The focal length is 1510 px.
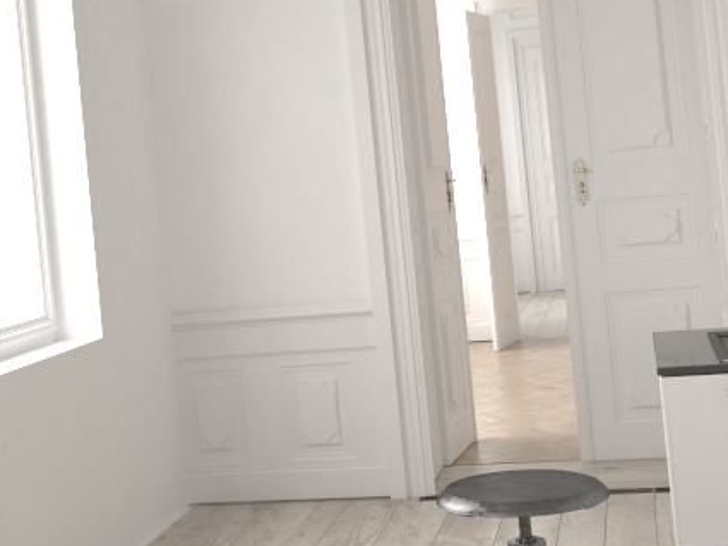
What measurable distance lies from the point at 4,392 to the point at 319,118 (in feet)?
6.97

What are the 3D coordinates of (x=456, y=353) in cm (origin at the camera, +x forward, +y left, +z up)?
(717, -42, -37)

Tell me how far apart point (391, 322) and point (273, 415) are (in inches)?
25.4

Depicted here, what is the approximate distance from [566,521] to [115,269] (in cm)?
192

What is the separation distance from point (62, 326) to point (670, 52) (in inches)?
113

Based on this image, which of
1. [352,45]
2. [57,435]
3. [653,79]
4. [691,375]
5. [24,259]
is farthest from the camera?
[653,79]

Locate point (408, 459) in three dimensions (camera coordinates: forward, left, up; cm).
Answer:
(631, -18, -76)

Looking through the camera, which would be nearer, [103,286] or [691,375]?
[691,375]

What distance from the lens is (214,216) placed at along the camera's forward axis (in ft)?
21.0

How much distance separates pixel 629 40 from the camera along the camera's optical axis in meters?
6.59

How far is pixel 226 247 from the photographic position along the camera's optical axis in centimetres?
639

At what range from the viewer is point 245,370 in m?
6.41

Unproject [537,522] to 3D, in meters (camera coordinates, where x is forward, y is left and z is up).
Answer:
(5.73, -0.63, -0.91)

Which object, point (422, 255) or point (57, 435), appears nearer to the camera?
point (57, 435)

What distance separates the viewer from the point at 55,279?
5.59 meters

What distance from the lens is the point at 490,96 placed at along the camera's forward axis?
36.4 ft

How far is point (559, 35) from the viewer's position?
6.64 metres

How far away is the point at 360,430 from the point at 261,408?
428mm

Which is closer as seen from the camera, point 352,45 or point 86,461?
point 86,461

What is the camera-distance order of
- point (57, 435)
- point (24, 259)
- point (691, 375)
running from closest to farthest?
point (691, 375)
point (57, 435)
point (24, 259)

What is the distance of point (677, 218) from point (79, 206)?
8.58 feet

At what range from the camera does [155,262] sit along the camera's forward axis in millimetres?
6260

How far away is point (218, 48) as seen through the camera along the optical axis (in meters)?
6.33
